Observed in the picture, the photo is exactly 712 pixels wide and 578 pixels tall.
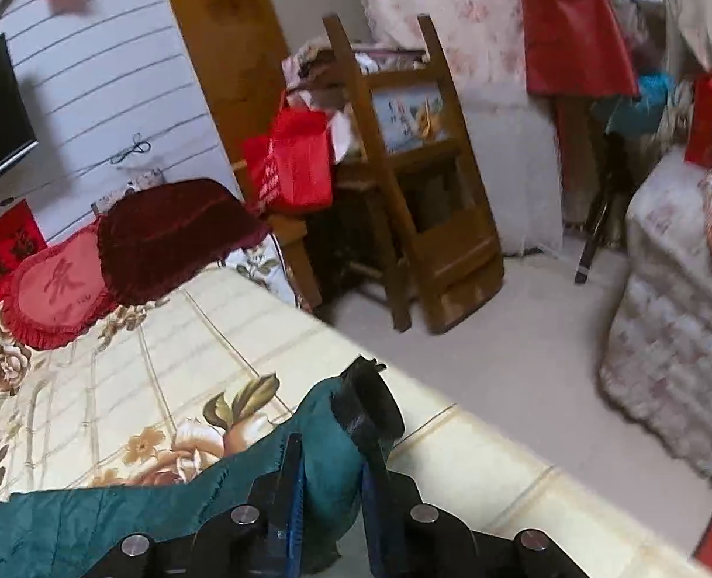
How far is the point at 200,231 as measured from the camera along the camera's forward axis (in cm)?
93.3

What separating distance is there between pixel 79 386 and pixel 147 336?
0.496 feet

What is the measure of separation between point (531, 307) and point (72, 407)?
1.201 metres

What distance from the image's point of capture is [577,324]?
0.949 metres

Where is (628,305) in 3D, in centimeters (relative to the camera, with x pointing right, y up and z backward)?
(54.3, -0.2, -56.8)

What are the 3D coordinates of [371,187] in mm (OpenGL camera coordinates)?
(42, 262, -900)

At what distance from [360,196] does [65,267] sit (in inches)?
33.19

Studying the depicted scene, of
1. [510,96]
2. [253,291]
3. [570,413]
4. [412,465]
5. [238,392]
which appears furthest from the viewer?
[510,96]

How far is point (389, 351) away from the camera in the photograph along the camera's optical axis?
1050 mm

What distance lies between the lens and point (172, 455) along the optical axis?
0.291 meters

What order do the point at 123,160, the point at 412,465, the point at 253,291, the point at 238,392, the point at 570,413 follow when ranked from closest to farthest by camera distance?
1. the point at 412,465
2. the point at 238,392
3. the point at 253,291
4. the point at 570,413
5. the point at 123,160

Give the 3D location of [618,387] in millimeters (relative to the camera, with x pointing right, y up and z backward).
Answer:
(582, -182, -616)

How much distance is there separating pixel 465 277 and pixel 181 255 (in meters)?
0.797

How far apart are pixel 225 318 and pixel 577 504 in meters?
0.486

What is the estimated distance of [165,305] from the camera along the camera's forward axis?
2.028 ft

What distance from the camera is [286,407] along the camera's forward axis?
1.046 ft

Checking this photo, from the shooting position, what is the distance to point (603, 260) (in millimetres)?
1210

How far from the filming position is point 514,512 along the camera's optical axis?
18.5 cm

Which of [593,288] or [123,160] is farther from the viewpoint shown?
[593,288]

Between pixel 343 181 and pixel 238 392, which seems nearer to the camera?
pixel 238 392

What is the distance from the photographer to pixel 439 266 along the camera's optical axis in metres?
0.981

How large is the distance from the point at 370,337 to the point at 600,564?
0.993 meters

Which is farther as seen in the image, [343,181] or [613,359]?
[343,181]
